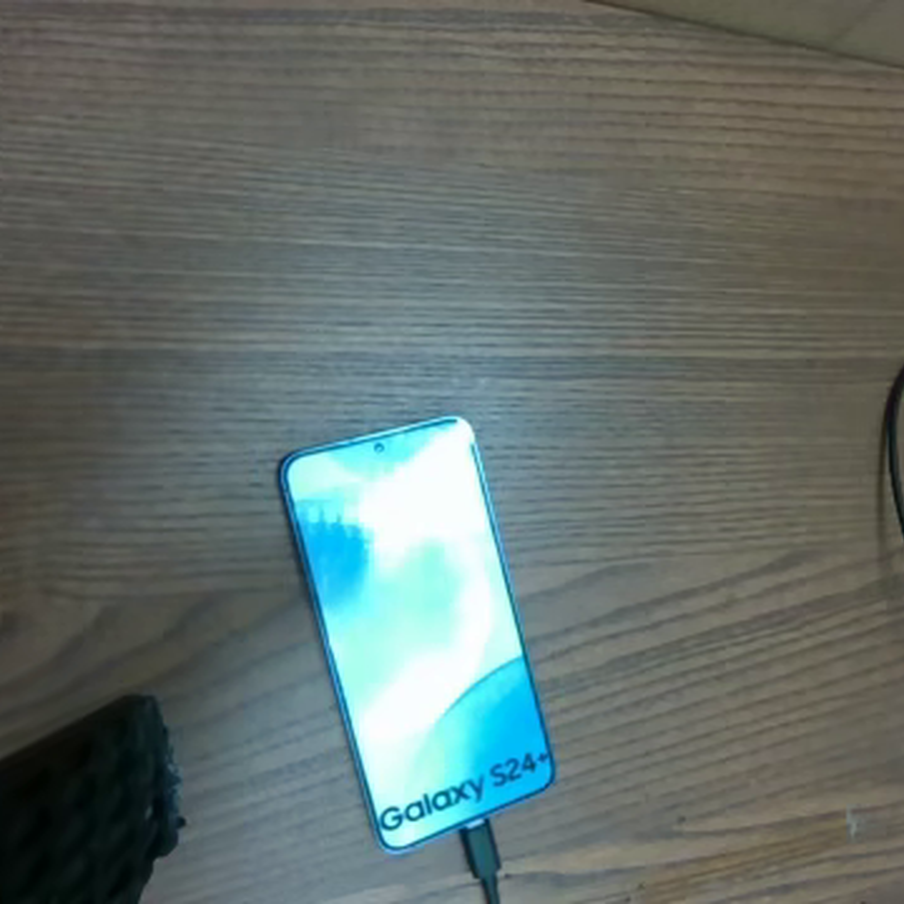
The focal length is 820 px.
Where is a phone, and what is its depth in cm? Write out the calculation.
Location: (390, 505)
Edges: (371, 436), (468, 821)
Apparent size = sqrt((468 - 371)**2 + (821 - 436)**2) = 397 px
Physical size ~ 15.5 cm
Distance from the camera = focal length * physical size / apparent size = 820 * 15.5 / 397 = 32.0 cm
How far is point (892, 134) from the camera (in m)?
0.432
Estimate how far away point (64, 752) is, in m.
0.073
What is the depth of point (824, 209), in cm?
41.2
